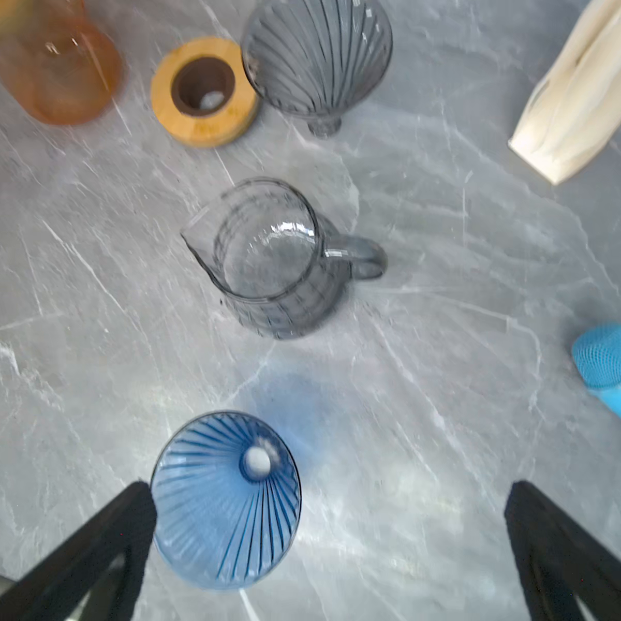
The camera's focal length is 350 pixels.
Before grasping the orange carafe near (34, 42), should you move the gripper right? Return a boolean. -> false
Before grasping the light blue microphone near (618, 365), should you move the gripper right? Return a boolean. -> true
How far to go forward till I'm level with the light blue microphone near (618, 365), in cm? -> 13.3 centimeters
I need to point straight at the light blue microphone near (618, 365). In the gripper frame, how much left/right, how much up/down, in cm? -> right by 19.9 centimeters; down by 5.9 centimeters
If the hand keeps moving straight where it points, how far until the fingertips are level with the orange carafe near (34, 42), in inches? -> 11.7 inches
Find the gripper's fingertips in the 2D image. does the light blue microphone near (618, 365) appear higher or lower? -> higher
